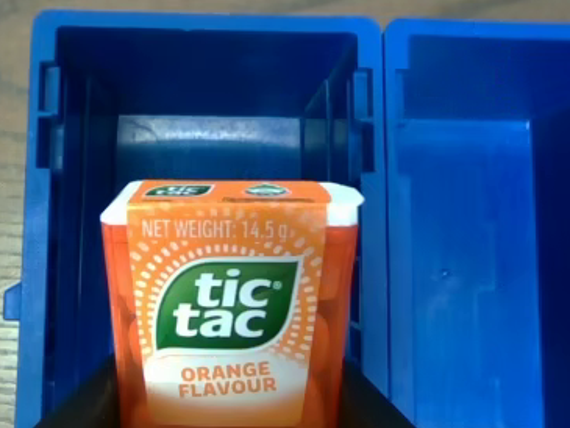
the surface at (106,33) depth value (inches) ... 5.7
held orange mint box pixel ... (233,316)
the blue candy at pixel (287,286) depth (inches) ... Not in view.
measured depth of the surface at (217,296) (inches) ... 2.8
